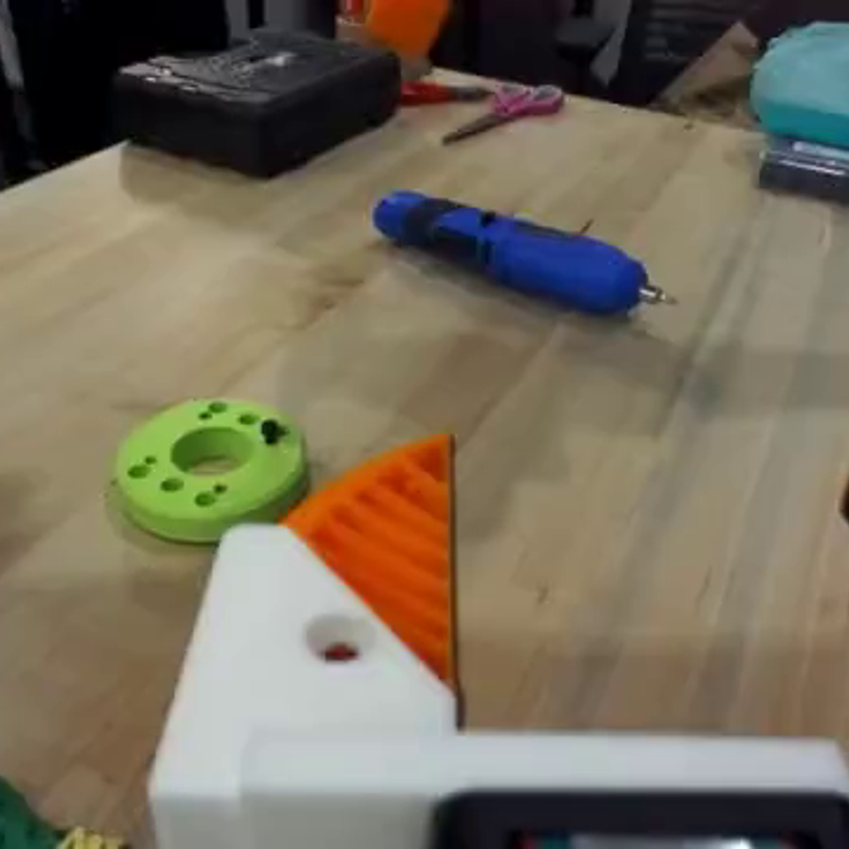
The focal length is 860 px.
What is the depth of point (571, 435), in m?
0.47
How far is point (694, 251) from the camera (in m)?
0.66
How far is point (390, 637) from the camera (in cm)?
13.1
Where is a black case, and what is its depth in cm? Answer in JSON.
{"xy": [251, 107], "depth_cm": 69.6}
